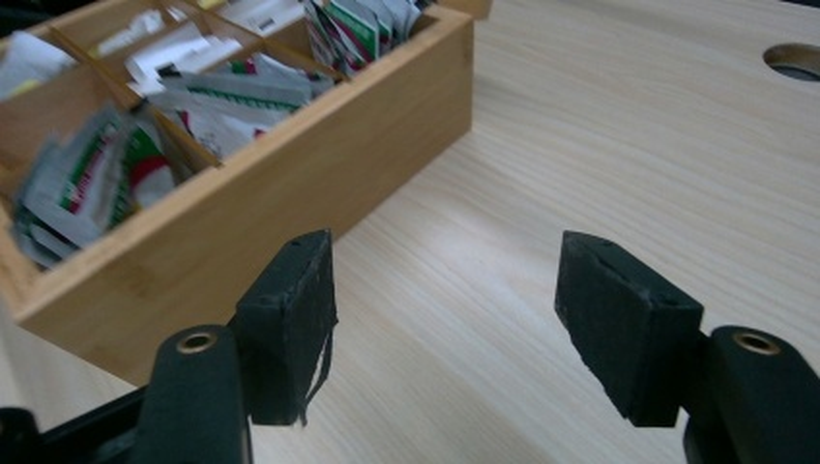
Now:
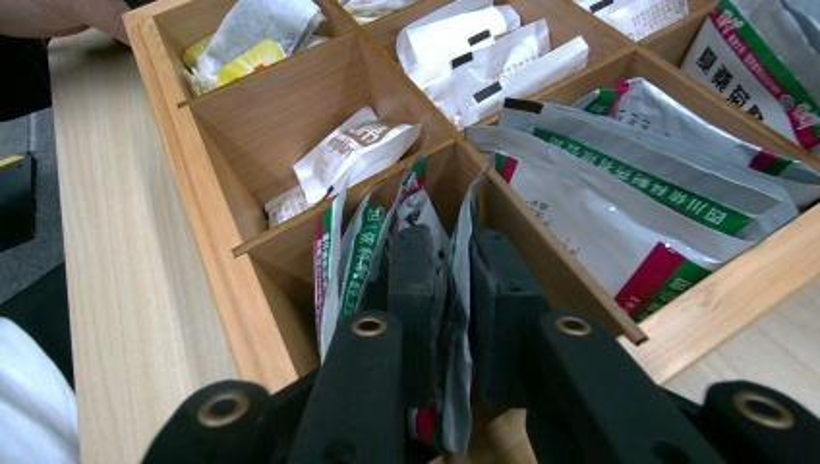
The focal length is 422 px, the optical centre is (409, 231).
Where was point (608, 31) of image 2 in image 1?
[249, 34]
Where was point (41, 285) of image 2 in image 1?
out of view
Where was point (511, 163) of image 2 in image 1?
[186, 114]
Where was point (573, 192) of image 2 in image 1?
[218, 119]
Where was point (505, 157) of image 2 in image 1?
[182, 111]
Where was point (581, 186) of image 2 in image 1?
[217, 113]
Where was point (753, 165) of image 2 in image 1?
[309, 83]
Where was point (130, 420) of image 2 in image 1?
out of view
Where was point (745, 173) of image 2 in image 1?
[292, 83]
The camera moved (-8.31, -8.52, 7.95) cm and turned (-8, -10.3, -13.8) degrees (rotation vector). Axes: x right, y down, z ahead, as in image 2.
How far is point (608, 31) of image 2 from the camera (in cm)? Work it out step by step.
Match in image 1: (249, 34)
Lens distortion: small
Corrected for the turn = (249, 34) rotated by (8, 10.3, 13.8) degrees = (381, -58)
Disparity in x = 381 - 608 = -227 px
Pixels from centre = 381 - 409 = -28 px
Depth = (focal length × move right - pixels from centre × move ahead) / disparity = (422 × (-8.31) - (-28) × 7.95) / (-227) = (-3506.82 - (-222.6)) / (-227) = -3284.22 / (-227) = 14.5 cm
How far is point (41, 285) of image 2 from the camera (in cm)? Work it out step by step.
Match in image 1: out of view, so can't triangulate
Depth by eye ≈ 27.6 cm
